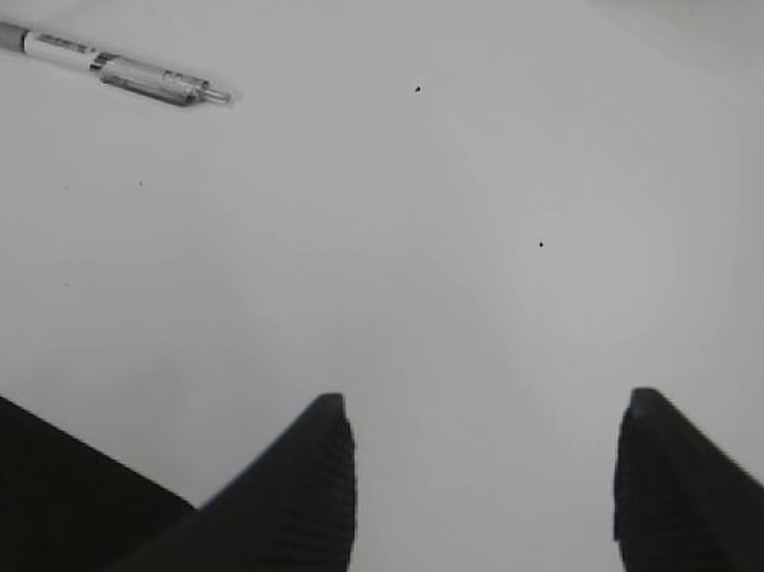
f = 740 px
In the gripper's forward direction, the gap from the tips to the grey pen near column 174, row 87 measures 10.8 inches.
